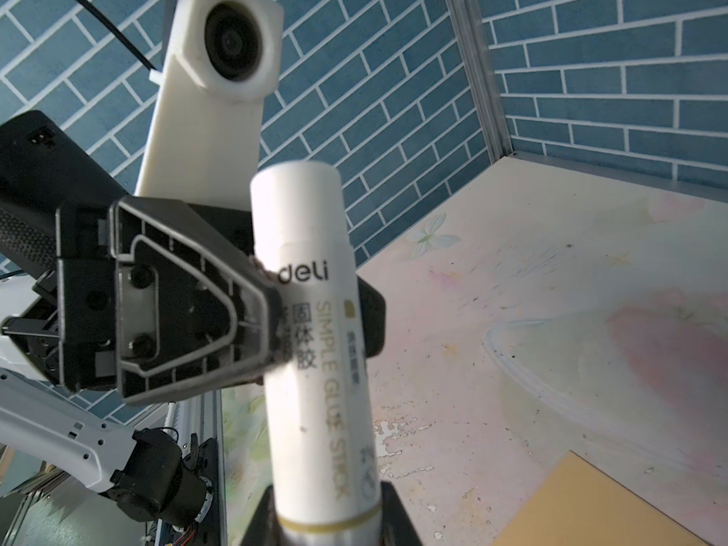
- Estimate how far from the lens point x=419, y=293 is. Give it in mm.
- roughly 581 millimeters
- checking depth order, point x=590, y=389 or point x=25, y=331 nearer the camera?
- point x=25, y=331
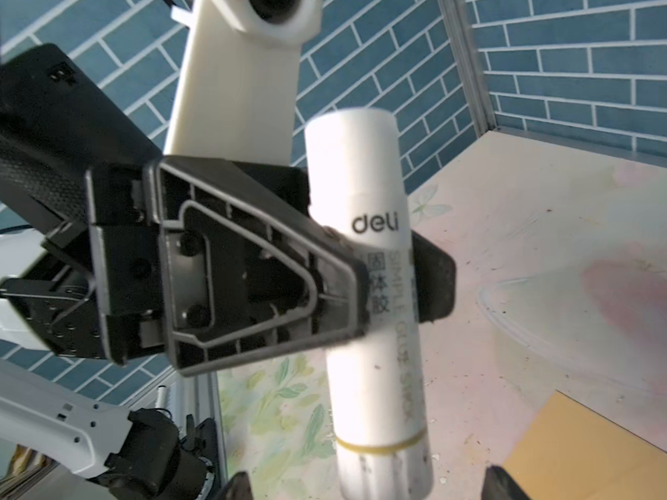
- Estimate how far from the lens point x=398, y=96 is. Give it in mm.
- roughly 720 millimeters
- checking depth order, point x=474, y=492 or point x=549, y=155 nearer the camera?
- point x=474, y=492
